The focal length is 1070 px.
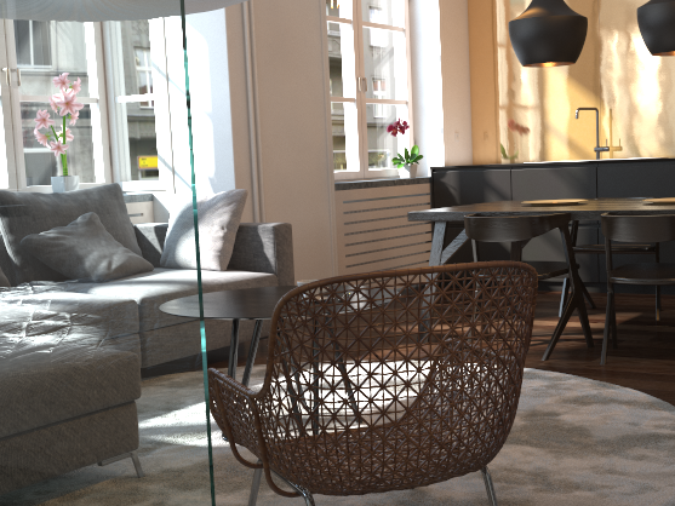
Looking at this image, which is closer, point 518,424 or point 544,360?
point 518,424

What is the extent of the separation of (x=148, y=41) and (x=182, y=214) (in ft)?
0.84

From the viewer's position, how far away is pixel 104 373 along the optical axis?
1.70 metres

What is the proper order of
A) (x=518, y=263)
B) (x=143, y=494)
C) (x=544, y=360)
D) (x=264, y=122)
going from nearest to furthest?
(x=143, y=494), (x=518, y=263), (x=544, y=360), (x=264, y=122)

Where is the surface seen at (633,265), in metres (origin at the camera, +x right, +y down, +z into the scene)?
(1.39, 0.06, 4.97)

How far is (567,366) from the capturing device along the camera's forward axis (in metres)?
4.73

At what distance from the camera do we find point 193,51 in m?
6.12

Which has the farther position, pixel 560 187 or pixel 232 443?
pixel 560 187

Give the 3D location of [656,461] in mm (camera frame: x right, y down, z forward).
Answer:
(964, 633, 3176)

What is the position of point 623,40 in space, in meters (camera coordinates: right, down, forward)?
(2.04, -1.52, 7.57)

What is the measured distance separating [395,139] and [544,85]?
47600 mm

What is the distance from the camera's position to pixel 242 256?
18.2ft

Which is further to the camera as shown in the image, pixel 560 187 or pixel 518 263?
pixel 560 187

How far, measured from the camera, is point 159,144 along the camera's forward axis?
1589mm

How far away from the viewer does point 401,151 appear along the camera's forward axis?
28.2 metres

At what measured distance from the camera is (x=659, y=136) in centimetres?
748

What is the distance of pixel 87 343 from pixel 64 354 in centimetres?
6

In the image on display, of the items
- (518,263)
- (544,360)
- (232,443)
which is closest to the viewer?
(518,263)

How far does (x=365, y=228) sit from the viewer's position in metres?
7.10

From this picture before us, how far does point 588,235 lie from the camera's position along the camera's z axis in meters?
7.11

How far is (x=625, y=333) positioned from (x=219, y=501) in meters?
3.08

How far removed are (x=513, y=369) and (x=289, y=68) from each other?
4.08 meters

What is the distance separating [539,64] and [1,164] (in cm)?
435
